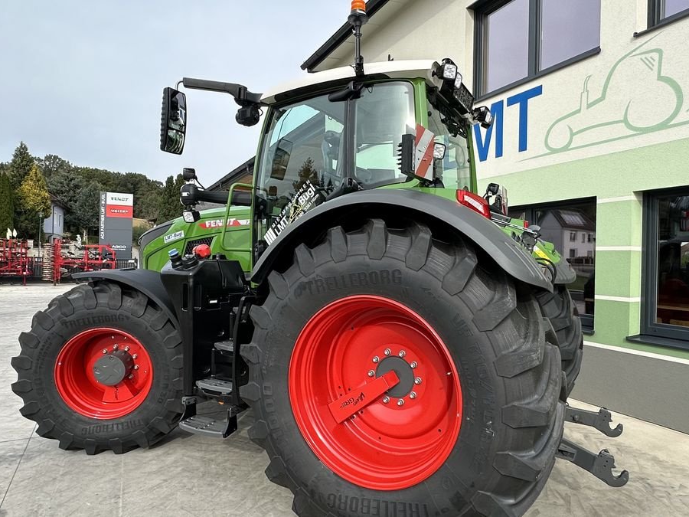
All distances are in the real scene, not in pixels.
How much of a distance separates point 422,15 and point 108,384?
20.5 feet

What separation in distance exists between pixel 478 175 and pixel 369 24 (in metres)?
3.47

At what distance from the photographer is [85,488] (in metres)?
2.56

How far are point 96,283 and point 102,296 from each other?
188 millimetres

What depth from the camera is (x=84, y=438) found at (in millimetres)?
2948

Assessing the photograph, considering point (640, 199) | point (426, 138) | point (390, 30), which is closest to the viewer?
point (426, 138)

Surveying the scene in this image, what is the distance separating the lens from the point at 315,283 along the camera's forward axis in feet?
6.74

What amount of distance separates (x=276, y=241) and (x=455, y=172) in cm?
139

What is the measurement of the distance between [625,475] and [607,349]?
105 inches

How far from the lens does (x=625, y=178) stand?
410 cm

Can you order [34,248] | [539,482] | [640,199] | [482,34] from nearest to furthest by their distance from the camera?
[539,482], [640,199], [482,34], [34,248]

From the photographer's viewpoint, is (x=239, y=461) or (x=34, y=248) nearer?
(x=239, y=461)

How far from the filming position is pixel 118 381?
2.98 metres

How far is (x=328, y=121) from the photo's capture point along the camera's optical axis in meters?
2.69

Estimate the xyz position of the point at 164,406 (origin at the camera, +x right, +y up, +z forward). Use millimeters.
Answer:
(-1064, -877, 2865)

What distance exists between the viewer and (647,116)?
393cm

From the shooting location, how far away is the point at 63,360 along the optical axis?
305 cm

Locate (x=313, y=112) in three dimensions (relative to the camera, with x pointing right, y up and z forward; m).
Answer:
(-0.18, 0.85, 2.78)

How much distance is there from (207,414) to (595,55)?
4505 mm

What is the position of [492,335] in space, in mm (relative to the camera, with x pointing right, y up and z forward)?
(535, -276, 1705)

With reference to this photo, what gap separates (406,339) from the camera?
6.92ft

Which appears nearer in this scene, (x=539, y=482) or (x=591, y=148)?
(x=539, y=482)

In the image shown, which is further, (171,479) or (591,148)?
(591,148)
